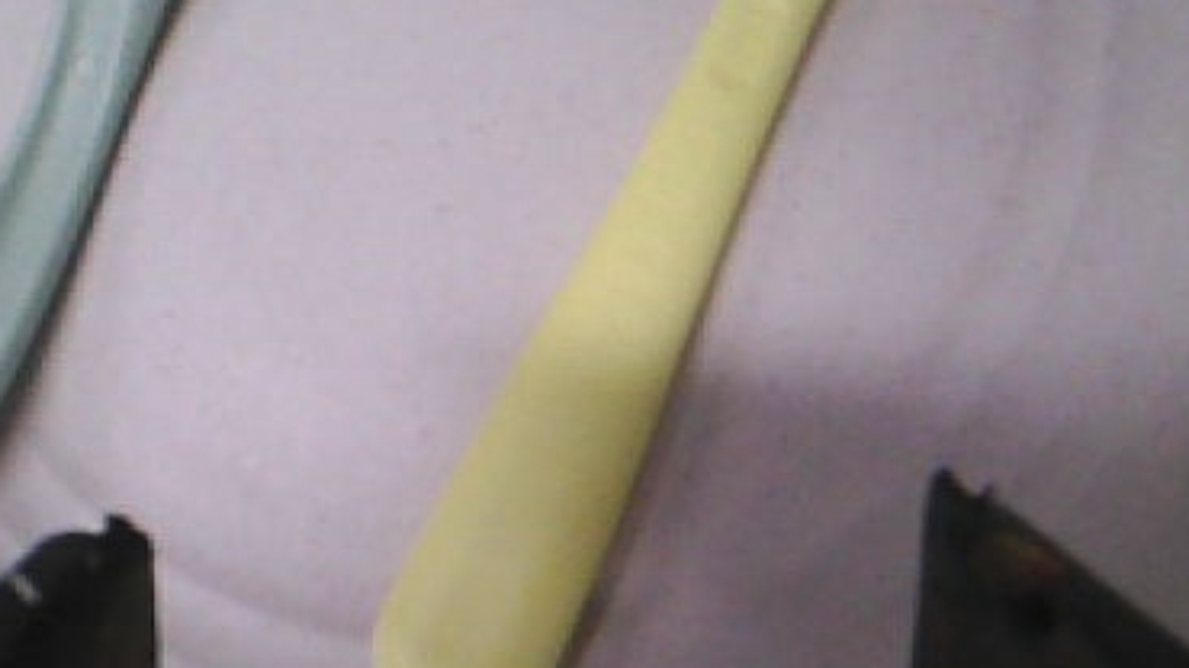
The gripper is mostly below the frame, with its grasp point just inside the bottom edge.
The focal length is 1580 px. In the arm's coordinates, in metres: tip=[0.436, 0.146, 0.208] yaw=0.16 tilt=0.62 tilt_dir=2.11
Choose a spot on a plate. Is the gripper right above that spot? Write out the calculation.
Plate: pixel (1087, 232)
Where the gripper would land: (696, 597)
Error right in the image ~ 0.048 m
Error up in the image ~ 0.041 m
Image right, in the arm's axes = (cos(yaw), sin(yaw)) = (cos(0.16), sin(0.16)) = (0.987, 0.159)
Image up, in the arm's axes = (-sin(yaw), cos(yaw)) = (-0.159, 0.987)
Move = error right * image right + error up * image up = 0.048 * (0.987, 0.159) + 0.041 * (-0.159, 0.987) = (0.041, 0.048) m
Goal = tip + move = (0.436, 0.146) + (0.041, 0.048) = (0.477, 0.194) m
Length of the move = sqrt(0.041**2 + 0.048**2) = 0.063 m
Lined up (within 0.02 m)? 0.063 >= 0.02, so no
